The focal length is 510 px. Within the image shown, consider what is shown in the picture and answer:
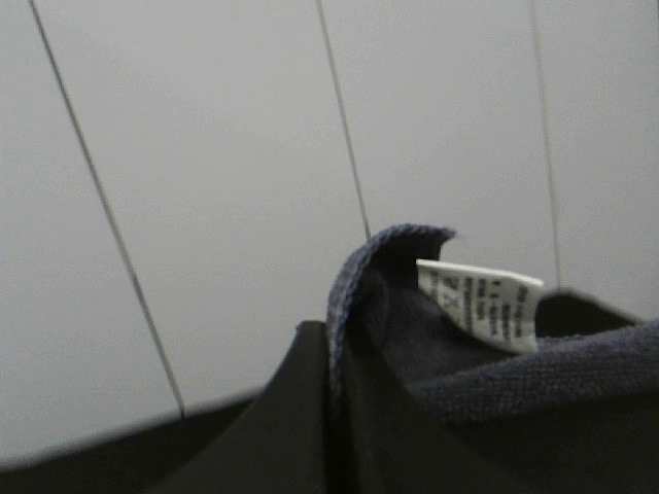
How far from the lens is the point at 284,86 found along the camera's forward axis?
2.384 ft

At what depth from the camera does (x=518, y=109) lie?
87.8 cm

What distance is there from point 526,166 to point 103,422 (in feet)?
2.69

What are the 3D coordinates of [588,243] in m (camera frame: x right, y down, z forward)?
(0.532, 0.039, 1.044)

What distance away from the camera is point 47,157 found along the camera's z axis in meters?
0.66

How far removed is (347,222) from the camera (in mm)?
825

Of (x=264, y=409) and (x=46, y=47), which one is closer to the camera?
(x=264, y=409)

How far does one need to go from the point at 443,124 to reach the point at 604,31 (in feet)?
1.15

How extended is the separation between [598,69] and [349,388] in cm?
100.5

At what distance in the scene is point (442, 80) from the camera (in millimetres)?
808

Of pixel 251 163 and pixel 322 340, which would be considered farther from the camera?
pixel 251 163

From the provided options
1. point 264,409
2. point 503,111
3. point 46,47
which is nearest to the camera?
point 264,409

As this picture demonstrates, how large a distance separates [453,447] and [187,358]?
780mm

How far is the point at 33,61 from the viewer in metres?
0.63

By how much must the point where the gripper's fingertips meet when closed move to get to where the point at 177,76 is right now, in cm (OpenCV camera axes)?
(-19.8, -22.8, 55.7)

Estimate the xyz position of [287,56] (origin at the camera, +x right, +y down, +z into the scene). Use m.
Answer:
(-0.056, -0.238, 0.719)

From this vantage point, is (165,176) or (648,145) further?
(648,145)

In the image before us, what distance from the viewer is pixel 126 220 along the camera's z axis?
705 millimetres

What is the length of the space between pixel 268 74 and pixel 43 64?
0.28m

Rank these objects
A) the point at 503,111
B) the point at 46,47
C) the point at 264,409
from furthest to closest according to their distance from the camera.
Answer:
the point at 503,111
the point at 46,47
the point at 264,409

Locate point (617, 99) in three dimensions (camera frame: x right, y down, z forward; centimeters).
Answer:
(53.8, -23.2, 95.3)

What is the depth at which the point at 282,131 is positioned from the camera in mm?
741

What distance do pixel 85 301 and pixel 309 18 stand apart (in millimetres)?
506

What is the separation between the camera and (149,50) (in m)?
0.66

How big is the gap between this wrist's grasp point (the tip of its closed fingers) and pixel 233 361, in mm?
735

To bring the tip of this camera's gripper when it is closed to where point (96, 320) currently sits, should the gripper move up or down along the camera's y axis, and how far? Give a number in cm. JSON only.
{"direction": "down", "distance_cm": 10.5}

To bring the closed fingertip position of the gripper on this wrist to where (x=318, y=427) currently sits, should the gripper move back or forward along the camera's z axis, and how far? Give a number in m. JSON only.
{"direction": "back", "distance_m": 0.045}
